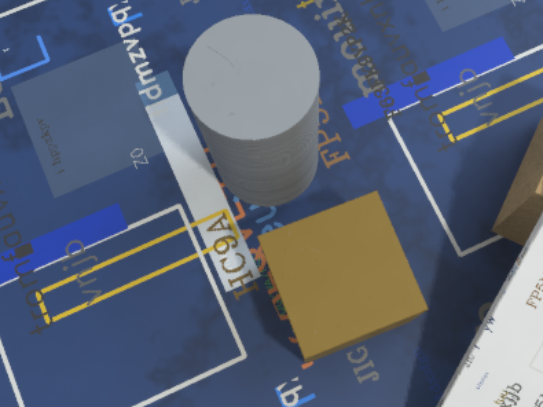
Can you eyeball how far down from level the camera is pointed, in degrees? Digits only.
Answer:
74
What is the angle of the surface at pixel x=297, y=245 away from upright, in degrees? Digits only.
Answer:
90
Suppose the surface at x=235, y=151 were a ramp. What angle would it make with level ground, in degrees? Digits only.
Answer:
90
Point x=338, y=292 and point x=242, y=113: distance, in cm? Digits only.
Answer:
7
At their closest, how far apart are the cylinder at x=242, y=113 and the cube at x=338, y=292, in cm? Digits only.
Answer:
2
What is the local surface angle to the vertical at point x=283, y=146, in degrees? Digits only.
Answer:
0
